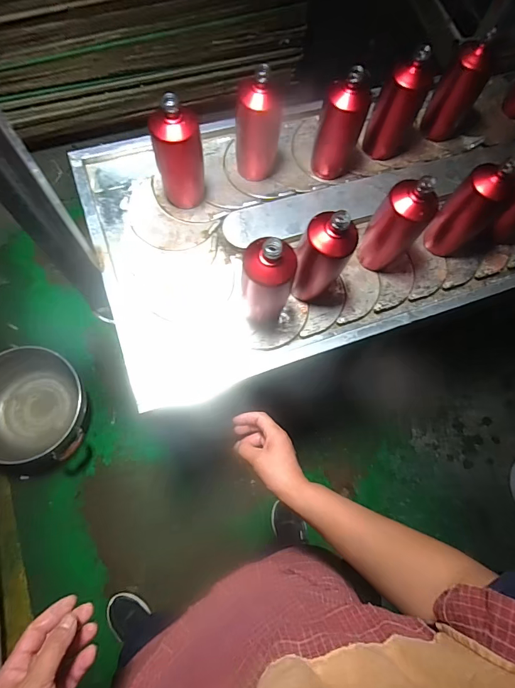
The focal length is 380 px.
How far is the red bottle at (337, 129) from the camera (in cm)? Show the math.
Edges: (359, 65), (322, 179)
True size ~ 22.2 cm
Size in the image = sqrt((359 - 322)**2 + (179 - 65)**2) = 120 px
Depth = focal length * true size / size in the image = 380 * 22.2 / 120 = 70.3 cm
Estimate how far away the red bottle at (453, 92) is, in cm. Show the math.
Edges: (494, 29), (431, 141)
True size ~ 25.5 cm
Size in the image = sqrt((494 - 431)**2 + (141 - 29)**2) = 129 px
Depth = focal length * true size / size in the image = 380 * 25.5 / 129 = 75.1 cm
